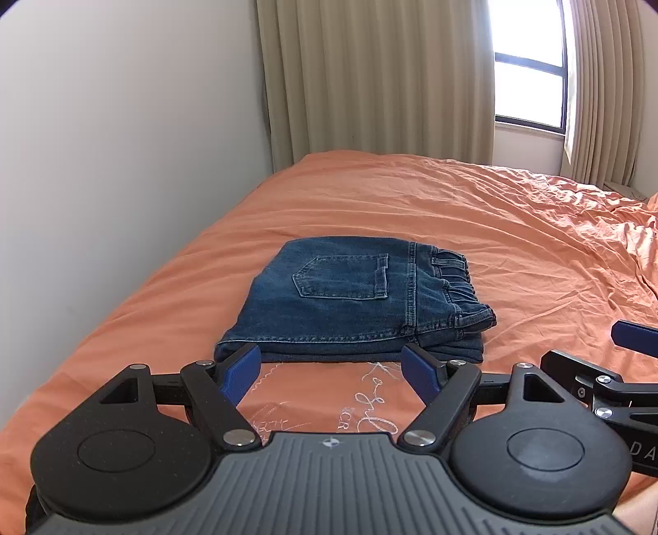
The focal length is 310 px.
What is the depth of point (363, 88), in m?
1.521
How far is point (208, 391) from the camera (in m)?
0.078
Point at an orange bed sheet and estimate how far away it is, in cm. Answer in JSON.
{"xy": [560, 255], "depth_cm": 53.1}
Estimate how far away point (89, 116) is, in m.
0.606
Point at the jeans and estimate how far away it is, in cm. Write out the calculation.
Position in the image: (332, 298)
Opposite edges: (246, 298), (477, 300)
Size in pixels = sqrt((477 - 246)^2 + (300 - 298)^2) = 231 px
Physical size ≈ 31.1 cm
Depth = focal length * physical size / size in pixels = 310 * 31.1 / 231 = 41.7 cm
